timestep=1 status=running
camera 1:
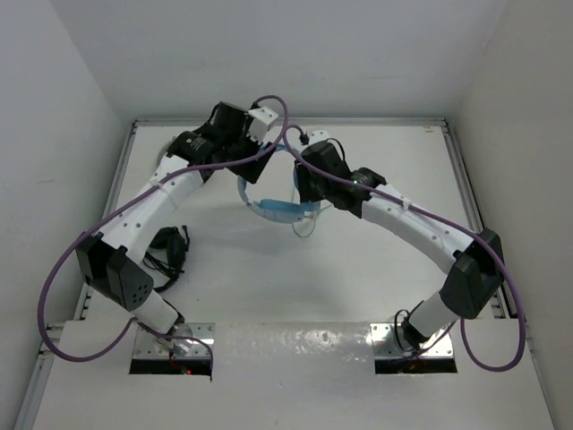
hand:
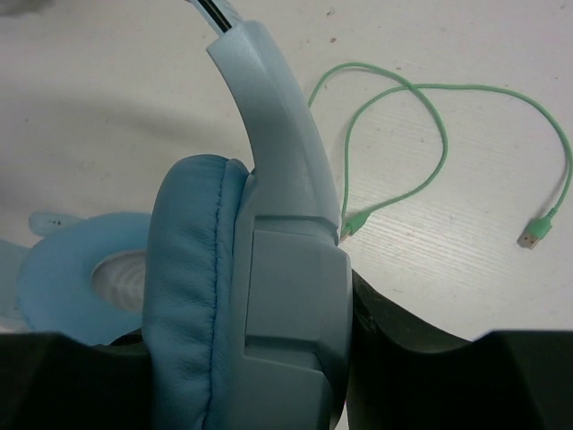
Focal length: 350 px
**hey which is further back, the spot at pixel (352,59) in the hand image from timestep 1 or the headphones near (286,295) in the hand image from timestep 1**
The spot at pixel (352,59) in the hand image from timestep 1

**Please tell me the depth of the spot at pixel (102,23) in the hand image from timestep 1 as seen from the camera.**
35.6 cm

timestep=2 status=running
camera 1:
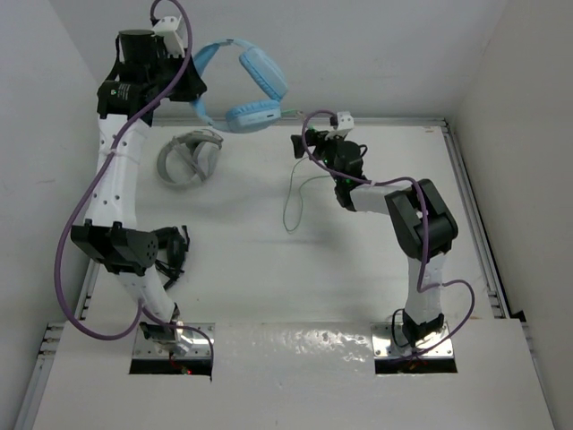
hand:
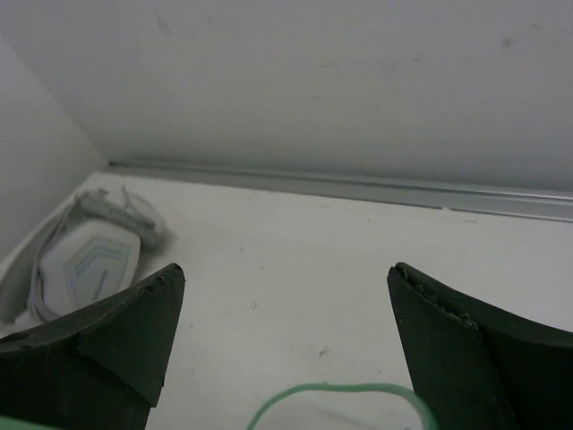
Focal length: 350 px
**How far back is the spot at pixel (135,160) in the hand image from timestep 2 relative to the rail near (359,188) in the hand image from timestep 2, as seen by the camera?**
24.7 cm

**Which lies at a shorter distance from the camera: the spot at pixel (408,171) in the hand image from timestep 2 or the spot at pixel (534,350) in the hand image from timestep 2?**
The spot at pixel (534,350) in the hand image from timestep 2

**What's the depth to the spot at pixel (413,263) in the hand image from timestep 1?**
34.0 cm

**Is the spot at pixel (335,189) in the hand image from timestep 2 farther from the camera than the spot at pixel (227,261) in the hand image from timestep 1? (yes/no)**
Yes

